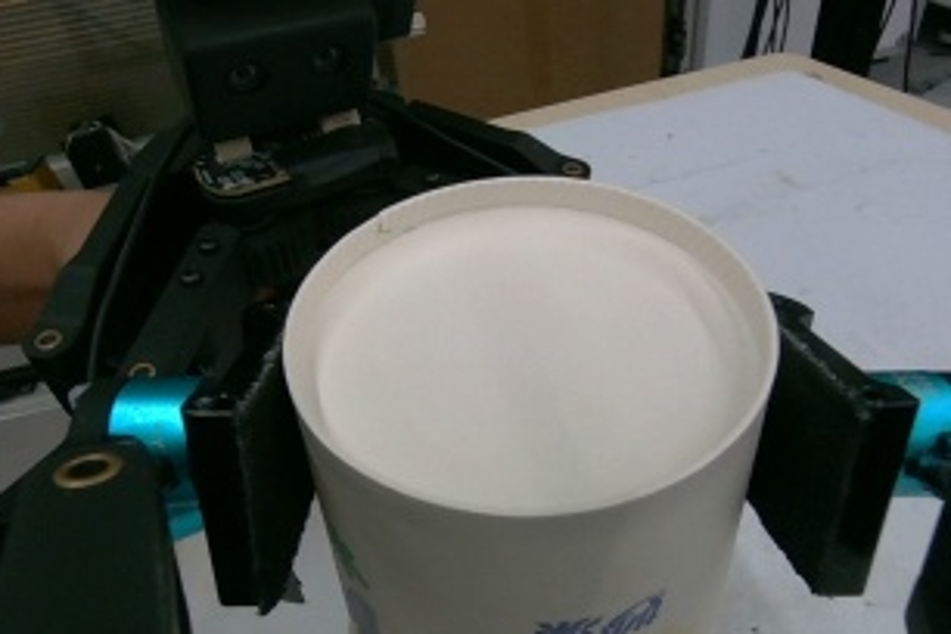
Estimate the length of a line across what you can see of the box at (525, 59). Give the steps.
True size ≈ 72.0 cm
Edges: (396, 59), (660, 59)
Size in the image = 660 - 396 = 264 px
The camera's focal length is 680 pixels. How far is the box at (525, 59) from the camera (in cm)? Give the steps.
Distance = focal length × true size / size in the image = 680 × 72.0 / 264 = 185.5 cm
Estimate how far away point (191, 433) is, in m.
0.074
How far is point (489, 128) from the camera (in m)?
0.173
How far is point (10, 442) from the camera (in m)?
1.232
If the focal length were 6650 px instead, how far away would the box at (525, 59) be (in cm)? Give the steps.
Distance = focal length × true size / size in the image = 6650 × 72.0 / 264 = 1813.6 cm
